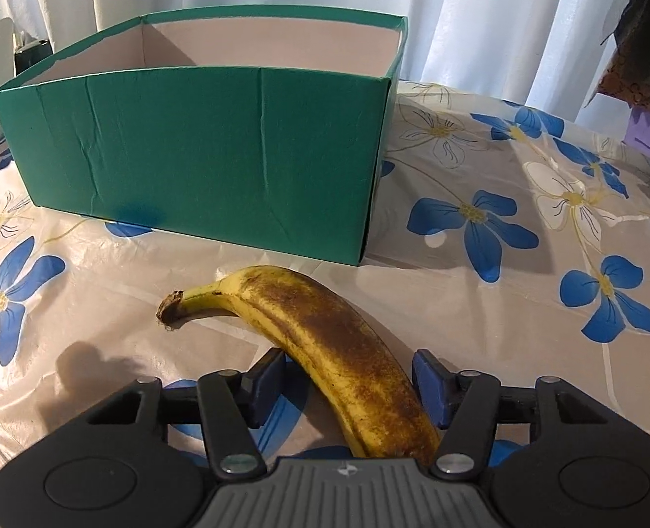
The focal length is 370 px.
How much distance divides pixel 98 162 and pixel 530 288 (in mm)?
282

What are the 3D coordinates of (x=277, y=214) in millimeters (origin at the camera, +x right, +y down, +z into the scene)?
(-26, -26, 194)

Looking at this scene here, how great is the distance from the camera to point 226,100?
149 millimetres

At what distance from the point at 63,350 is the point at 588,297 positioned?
327 millimetres

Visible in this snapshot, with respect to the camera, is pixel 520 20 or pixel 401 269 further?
pixel 520 20

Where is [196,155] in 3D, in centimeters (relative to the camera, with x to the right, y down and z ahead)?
(-6.6, -5.5, 17.4)

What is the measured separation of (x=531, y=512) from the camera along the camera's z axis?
3.8 cm

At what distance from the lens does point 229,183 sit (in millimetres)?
183

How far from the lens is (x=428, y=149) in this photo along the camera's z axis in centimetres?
30.8

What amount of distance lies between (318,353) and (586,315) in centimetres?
17.8

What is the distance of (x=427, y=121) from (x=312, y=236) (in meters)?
0.224

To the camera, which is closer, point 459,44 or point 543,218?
point 543,218

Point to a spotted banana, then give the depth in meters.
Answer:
(323,346), 0.143 meters

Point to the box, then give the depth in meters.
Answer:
[206,154], 0.173 meters

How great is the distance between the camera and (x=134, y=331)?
0.173 meters

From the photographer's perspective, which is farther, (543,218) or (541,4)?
(541,4)

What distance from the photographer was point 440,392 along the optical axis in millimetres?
104

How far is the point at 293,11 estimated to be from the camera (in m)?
0.281

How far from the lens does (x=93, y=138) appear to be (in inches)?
6.92
